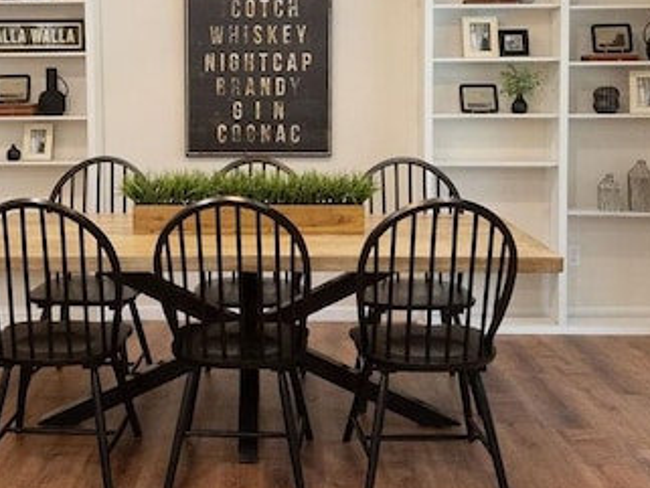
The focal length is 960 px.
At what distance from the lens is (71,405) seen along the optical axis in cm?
367

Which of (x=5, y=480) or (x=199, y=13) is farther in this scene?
(x=199, y=13)

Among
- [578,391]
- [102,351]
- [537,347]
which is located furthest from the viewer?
[537,347]

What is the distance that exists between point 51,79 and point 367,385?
9.07 ft

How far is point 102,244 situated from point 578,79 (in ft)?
11.0

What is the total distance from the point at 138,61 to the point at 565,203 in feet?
8.23

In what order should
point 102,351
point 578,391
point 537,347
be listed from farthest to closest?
point 537,347 > point 578,391 > point 102,351

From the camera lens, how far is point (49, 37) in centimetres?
517

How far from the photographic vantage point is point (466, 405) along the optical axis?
12.2 ft

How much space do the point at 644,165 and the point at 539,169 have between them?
1.82 feet

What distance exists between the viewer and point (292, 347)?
10.5 feet

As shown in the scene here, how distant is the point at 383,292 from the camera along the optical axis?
398cm

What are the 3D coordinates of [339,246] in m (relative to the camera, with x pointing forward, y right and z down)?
(3.37, 0.05, 0.01)

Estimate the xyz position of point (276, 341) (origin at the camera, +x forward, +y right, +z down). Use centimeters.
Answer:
(323, -17, 32)

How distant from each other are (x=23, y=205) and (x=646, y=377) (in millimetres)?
3009

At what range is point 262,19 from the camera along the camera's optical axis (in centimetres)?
530

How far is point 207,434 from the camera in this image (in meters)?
3.27

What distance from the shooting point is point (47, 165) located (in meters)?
5.28

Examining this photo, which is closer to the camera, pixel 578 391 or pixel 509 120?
pixel 578 391

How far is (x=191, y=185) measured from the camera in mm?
3642

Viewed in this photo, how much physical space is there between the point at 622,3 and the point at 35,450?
3897 mm

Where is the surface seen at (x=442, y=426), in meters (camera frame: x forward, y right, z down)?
(3.80, 0.45, 0.70)
